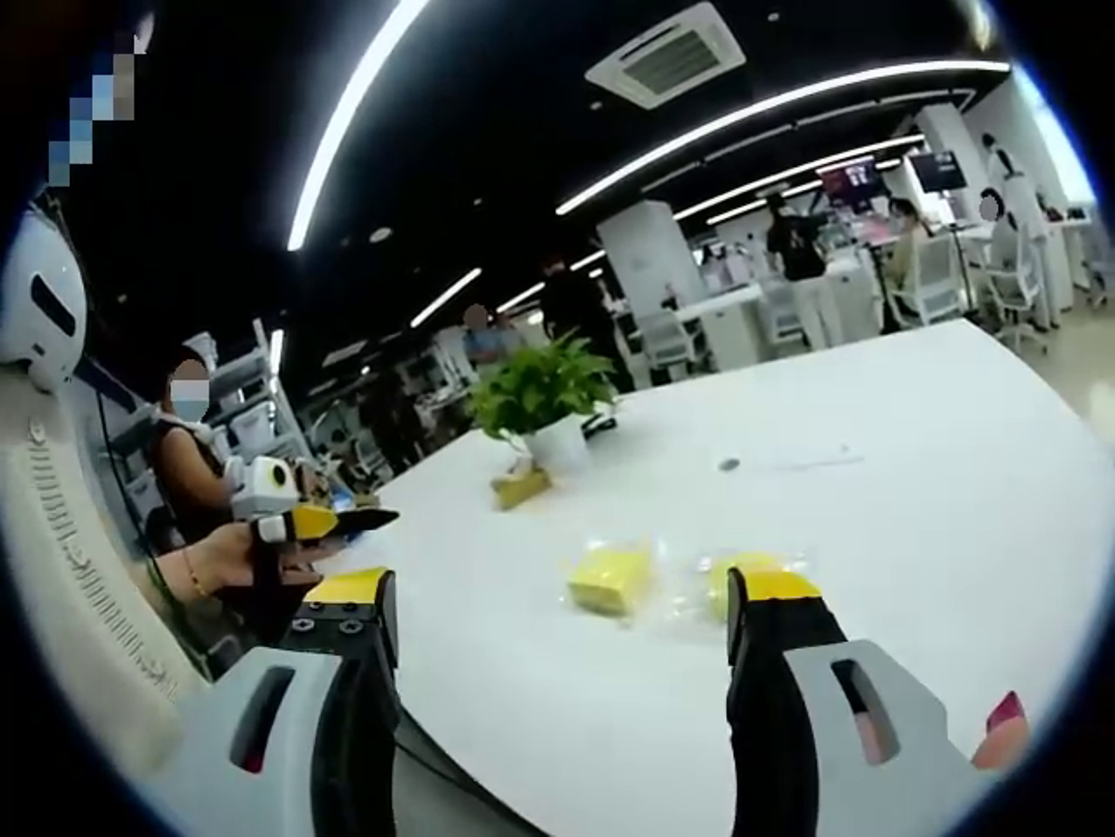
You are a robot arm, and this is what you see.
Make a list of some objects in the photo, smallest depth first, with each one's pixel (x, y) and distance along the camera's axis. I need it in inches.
- yellow block: [746, 560], 12.9 in
- yellow block: [608, 581], 15.8 in
- green potted plant: [540, 396], 31.5 in
- white office chair: [781, 323], 105.0 in
- white office chair: [668, 344], 137.0 in

